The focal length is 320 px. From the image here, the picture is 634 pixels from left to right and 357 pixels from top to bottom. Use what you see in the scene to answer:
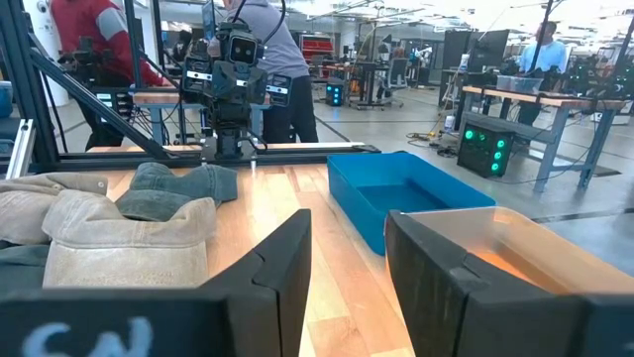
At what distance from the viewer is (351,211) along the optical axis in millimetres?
505

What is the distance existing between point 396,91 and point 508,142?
8.436 ft

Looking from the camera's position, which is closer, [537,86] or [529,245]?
[529,245]

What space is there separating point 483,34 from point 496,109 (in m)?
0.844

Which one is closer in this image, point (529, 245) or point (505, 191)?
point (529, 245)

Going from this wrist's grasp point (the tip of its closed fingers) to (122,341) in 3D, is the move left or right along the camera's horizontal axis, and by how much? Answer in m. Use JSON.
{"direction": "left", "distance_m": 0.033}

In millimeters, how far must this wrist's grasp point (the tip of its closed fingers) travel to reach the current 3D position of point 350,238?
368

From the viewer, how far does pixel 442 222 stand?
0.419 m

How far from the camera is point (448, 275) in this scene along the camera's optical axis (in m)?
0.065

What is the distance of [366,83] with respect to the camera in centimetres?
522.9

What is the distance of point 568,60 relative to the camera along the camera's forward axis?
10.331 feet

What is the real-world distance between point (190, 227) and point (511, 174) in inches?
150.93

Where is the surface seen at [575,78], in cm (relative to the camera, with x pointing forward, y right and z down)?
(309.4, 251.6, -96.9)

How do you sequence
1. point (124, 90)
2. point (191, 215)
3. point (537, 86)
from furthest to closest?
point (537, 86) → point (124, 90) → point (191, 215)

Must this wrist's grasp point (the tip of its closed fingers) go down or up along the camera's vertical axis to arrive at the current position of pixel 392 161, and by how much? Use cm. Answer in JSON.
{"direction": "up", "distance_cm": 5.4}

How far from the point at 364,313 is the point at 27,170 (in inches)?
27.06

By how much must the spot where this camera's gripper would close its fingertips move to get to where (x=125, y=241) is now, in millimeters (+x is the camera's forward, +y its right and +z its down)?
(201, -196, 42)

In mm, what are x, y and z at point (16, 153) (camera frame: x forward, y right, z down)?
(584, -549, -47)

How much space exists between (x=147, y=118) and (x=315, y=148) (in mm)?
1478

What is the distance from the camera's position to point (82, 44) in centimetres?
166.2

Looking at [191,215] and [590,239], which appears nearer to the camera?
[191,215]

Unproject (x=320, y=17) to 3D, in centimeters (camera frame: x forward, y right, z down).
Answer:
(479.0, 6.5, -240.7)

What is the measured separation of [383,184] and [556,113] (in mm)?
3057

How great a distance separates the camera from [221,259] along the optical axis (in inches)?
16.09

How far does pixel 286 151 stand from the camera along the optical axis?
812 millimetres

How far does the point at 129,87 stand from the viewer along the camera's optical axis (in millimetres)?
1866

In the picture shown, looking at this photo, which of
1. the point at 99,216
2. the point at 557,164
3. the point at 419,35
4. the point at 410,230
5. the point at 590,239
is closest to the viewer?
the point at 410,230
